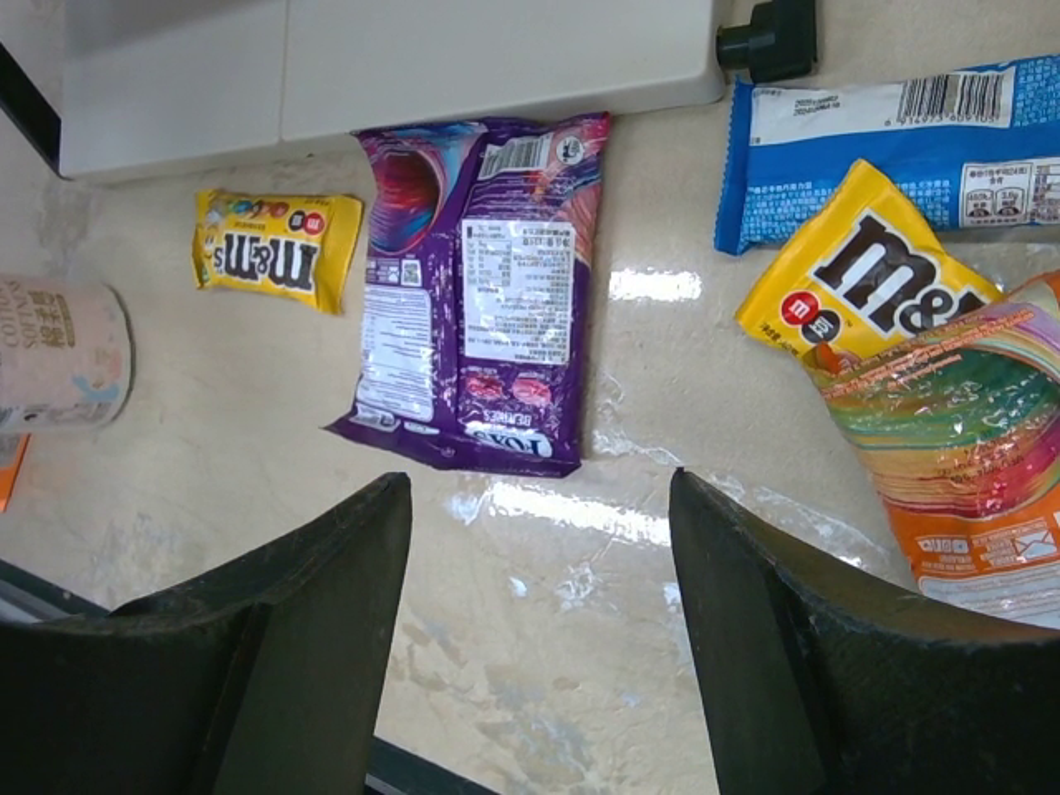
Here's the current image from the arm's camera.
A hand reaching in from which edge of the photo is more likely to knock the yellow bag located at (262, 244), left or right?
left

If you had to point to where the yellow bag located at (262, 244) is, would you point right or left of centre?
left

